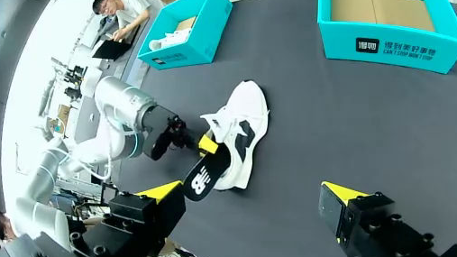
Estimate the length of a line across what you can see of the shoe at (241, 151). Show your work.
Physical size ≈ 23.5 cm
Endpoints: (231, 94), (247, 182)
Size in the image = √((247 - 231)² + (182 - 94)²) = 89 px
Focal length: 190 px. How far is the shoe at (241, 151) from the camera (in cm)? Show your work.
Distance = focal length × physical size / size in the image = 190 × 23.5 / 89 = 50.2 cm
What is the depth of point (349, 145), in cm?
38.5
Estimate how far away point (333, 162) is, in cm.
39.1
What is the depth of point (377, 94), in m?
0.383
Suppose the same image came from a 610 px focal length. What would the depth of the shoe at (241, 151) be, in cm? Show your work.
Distance = focal length × physical size / size in the image = 610 × 23.5 / 89 = 161.1 cm
